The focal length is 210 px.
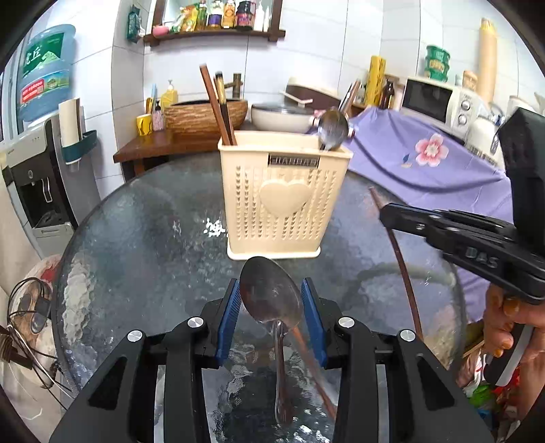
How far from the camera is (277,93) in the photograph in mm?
1056

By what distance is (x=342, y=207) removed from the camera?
42.4cm

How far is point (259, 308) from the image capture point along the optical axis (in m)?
0.13

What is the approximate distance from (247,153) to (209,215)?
0.20 m

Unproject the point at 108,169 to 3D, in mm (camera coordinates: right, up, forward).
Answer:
(-749, 270, 712)

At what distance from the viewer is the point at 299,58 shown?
92.9cm

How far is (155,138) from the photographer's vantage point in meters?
0.79

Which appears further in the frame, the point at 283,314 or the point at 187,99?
the point at 187,99

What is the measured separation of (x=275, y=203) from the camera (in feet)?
0.76

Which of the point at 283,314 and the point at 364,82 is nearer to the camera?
the point at 283,314

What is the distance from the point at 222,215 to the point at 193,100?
99.5 cm

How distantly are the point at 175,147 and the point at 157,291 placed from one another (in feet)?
2.17

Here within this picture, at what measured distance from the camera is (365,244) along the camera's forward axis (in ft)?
1.10

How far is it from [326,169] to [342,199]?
26.2 centimetres

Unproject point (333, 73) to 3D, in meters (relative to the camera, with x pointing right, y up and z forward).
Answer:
(0.389, 0.991, 1.015)

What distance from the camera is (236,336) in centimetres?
20.0

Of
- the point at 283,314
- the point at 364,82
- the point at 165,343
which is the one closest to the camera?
the point at 165,343

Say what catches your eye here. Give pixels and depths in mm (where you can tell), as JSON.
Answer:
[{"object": "spoon", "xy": [270, 293]}, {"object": "utensil basket", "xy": [284, 194], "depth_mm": 225}]
